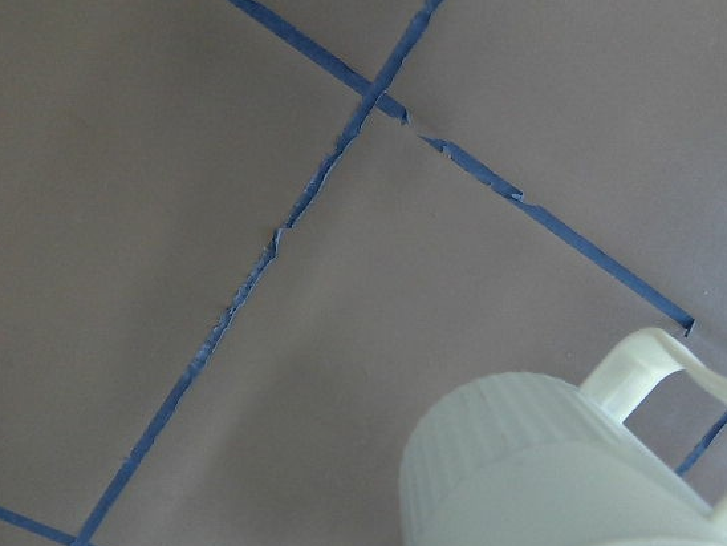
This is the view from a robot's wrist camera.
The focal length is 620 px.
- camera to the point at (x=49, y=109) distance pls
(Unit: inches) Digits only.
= 14.8
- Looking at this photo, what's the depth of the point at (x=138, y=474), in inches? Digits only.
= 17.9
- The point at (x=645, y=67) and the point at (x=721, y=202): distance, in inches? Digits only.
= 4.7
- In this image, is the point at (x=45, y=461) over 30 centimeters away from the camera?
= yes
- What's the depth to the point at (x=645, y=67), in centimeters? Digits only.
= 41.1
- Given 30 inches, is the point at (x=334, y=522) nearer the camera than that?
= yes
